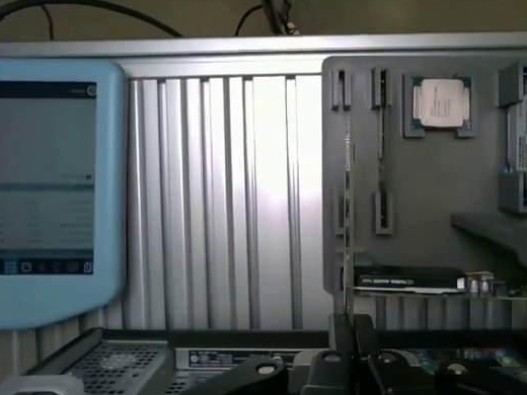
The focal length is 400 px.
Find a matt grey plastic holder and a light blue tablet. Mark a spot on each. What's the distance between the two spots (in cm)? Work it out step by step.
Matt grey plastic holder: pixel (68, 387), depth ≈ 23.4 cm
Light blue tablet: pixel (59, 106), depth ≈ 33.8 cm
Difference across the image ≈ 19.9 cm
Depth difference = 33.8 - 23.4 = 10.4 cm
Straight-line distance = √(difference across the image² + depth difference²) = √(19.9² + 10.4²) = 22.5 cm
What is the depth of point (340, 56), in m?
0.364
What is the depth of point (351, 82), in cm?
36.1
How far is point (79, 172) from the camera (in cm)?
33.8
